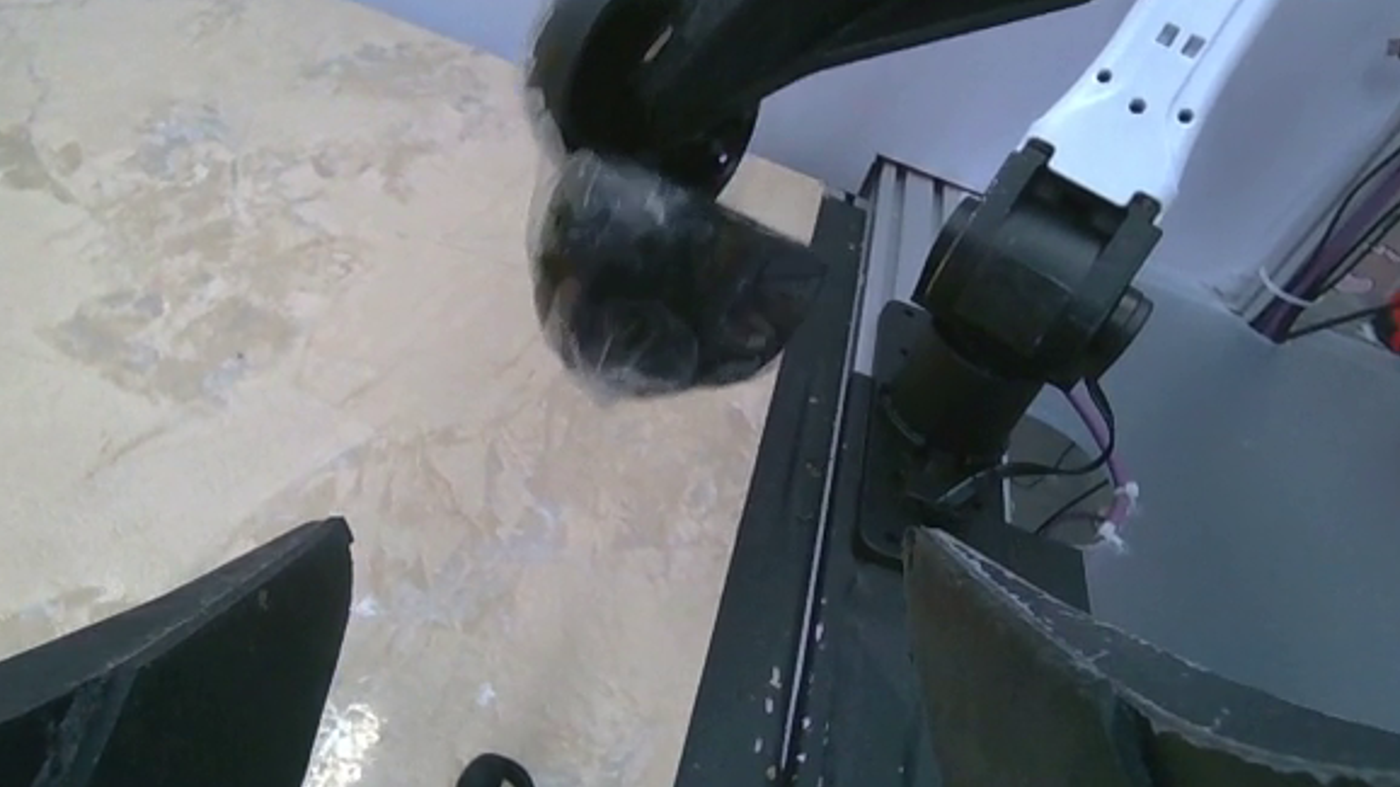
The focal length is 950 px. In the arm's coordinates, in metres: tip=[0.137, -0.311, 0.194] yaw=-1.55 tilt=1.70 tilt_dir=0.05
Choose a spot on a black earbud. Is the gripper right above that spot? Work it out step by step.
Black earbud: at (483, 778)
Where the gripper would land: (622, 553)
Offset right in the picture: about -0.010 m
Offset up in the picture: about 0.049 m, after correcting for the viewing angle (in raw pixels, the point is below the landing spot)
Picture right, in the arm's axes = (cos(yaw), sin(yaw)) = (cos(-1.55), sin(-1.55)) = (0.021, -1.000)
Picture up, in the arm's axes = (-sin(yaw), cos(yaw)) = (1.000, 0.021)
Move = offset right * picture right + offset up * picture up = -0.010 * (0.021, -1.000) + 0.049 * (1.000, 0.021) = (0.049, 0.011) m
New position = tip + move = (0.137, -0.311) + (0.049, 0.011) = (0.186, -0.300) m
Distance to move = sqrt(0.049^2 + 0.011^2) = 0.050 m
Lined up (within 0.02 m)? 0.050 >= 0.02, so no
